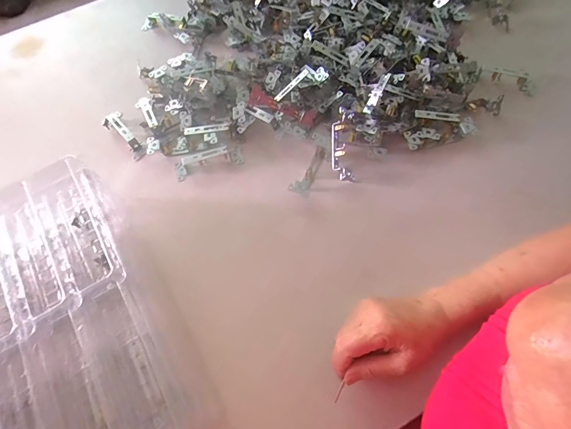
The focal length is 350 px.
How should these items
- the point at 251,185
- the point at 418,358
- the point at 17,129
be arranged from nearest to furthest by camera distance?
the point at 418,358
the point at 251,185
the point at 17,129

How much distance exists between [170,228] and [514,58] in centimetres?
67.1

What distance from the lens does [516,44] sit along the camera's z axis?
631 millimetres

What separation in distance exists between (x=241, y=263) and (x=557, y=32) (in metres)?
0.679

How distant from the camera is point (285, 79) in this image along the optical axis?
23.83 inches

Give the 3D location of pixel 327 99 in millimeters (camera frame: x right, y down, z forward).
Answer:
(68, -184, 557)

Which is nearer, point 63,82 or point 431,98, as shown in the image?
point 431,98

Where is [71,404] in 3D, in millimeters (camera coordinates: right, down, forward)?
(-205, 181, 334)

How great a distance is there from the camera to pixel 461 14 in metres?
0.639

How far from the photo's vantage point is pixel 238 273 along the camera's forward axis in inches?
18.74

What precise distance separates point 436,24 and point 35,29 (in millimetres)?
763

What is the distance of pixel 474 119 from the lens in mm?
536

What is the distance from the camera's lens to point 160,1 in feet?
2.271

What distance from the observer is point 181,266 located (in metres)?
0.467

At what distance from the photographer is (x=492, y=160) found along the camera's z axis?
537 millimetres

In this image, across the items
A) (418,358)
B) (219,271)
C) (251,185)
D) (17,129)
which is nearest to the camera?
(418,358)

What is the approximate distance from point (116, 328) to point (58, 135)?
0.387m

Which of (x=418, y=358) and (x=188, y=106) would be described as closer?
(x=418, y=358)

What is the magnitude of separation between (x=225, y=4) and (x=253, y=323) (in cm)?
57.3

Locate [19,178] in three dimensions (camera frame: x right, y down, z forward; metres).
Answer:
(-0.412, -0.056, 0.541)

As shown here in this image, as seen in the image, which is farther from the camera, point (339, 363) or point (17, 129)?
point (17, 129)

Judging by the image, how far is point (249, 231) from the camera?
50.2 centimetres

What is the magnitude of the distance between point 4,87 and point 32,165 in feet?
0.645
